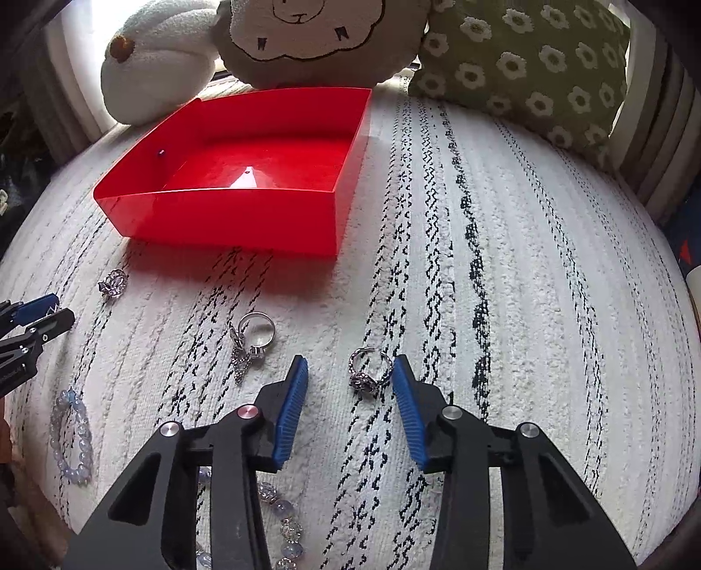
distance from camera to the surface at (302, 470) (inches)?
~4.1in.
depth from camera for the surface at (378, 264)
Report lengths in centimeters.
~16.3cm.
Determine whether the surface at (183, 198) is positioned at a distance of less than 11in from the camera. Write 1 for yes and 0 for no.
1
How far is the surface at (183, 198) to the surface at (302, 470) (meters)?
~0.158m.
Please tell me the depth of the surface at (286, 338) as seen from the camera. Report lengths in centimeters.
~13.9cm.
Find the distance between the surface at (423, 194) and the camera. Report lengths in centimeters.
~20.0cm.
